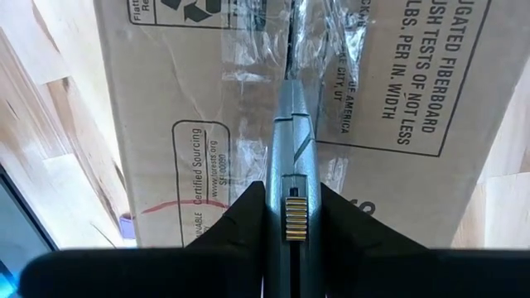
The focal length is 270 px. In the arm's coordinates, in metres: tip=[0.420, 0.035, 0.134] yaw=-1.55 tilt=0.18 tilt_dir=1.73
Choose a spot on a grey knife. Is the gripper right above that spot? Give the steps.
Grey knife: pixel (291, 149)
Where the gripper would land: (290, 194)
Offset right in the image: about 0.001 m
Offset up in the image: about 0.027 m
Image right, in the arm's axes = (cos(yaw), sin(yaw)) = (cos(-1.55), sin(-1.55)) = (0.021, -1.000)
Image up, in the arm's axes = (-sin(yaw), cos(yaw)) = (1.000, 0.021)
Move = offset right * image right + offset up * image up = 0.001 * (0.021, -1.000) + 0.027 * (1.000, 0.021) = (0.027, 0.000) m
Goal = tip + move = (0.420, 0.035) + (0.027, 0.000) = (0.447, 0.035) m
Distance to move = sqrt(0.027^2 + 0.000^2) = 0.027 m
Lined up (within 0.02 m)? 0.027 >= 0.02, so no
